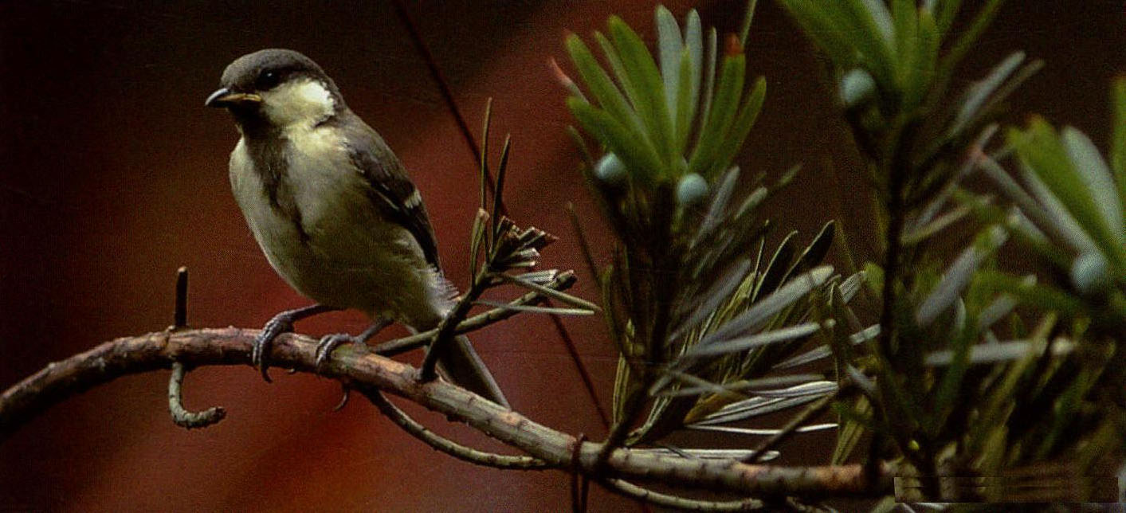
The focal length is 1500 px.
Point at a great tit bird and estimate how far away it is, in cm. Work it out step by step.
Position in the image: (333, 208)
Endpoints: (239, 60), (502, 404)
Size in pixels = √((502 − 239)² + (404 − 60)²) = 433 px
Real size ≈ 12.2 cm
Distance from the camera = focal length × real size ÷ size in pixels = 1500 × 12.2 ÷ 433 = 42.3 cm
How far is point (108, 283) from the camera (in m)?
0.406
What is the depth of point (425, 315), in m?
0.419
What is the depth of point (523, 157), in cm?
39.4
